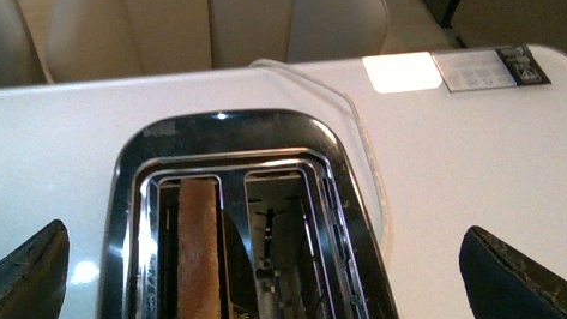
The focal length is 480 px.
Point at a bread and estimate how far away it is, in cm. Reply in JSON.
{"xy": [198, 247], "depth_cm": 23.2}
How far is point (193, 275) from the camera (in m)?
0.224
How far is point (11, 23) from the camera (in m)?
0.686
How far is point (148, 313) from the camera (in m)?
0.246
